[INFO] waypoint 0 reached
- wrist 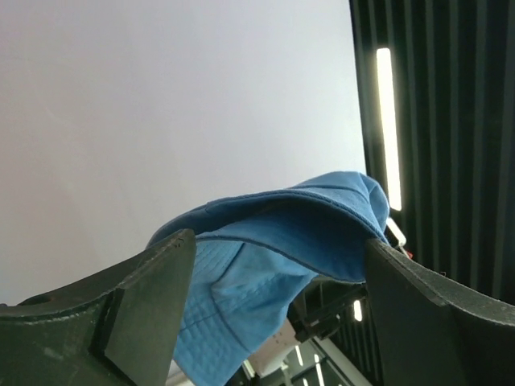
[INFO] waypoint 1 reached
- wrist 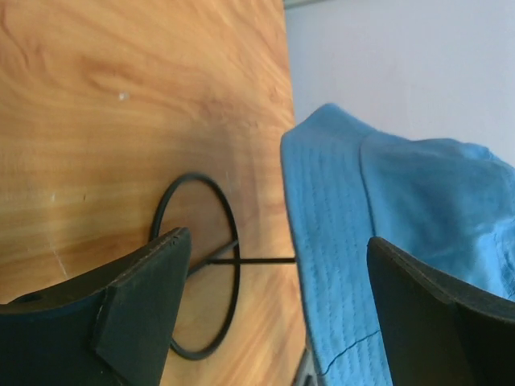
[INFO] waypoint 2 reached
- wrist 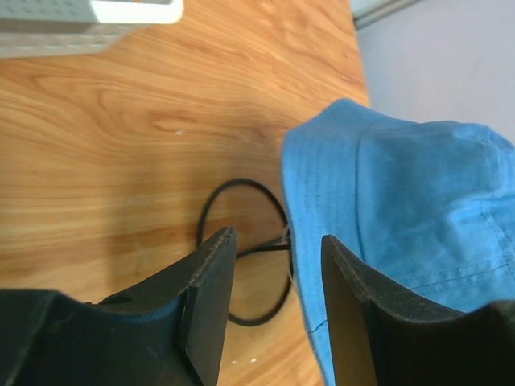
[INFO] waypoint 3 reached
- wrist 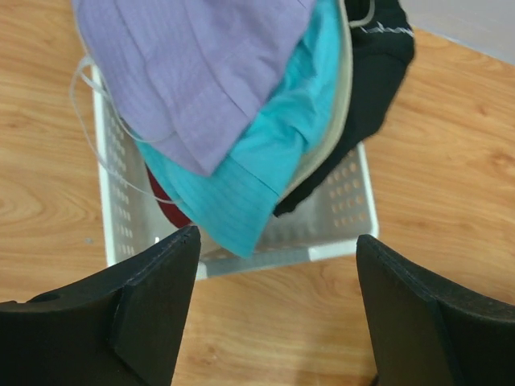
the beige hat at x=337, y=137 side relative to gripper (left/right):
Right
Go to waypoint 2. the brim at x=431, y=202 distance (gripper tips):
10.0 centimetres
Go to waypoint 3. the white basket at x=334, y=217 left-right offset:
Right 5.3 centimetres
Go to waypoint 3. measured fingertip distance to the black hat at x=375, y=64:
17.1 centimetres
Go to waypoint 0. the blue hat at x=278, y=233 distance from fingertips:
0.3 centimetres
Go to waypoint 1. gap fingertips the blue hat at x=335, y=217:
4.5 centimetres
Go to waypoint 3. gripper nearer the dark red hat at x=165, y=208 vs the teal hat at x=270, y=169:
The teal hat
